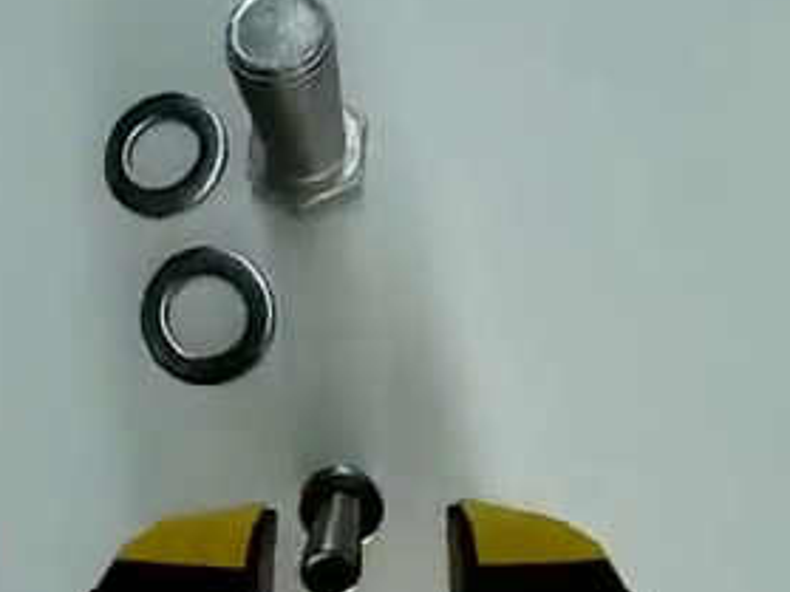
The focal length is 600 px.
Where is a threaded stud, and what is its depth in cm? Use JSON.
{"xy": [290, 94], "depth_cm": 10.1}
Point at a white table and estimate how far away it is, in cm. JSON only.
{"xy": [723, 80], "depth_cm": 16.3}
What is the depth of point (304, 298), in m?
0.154
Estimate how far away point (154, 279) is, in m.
0.156
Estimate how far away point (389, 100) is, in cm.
16.4
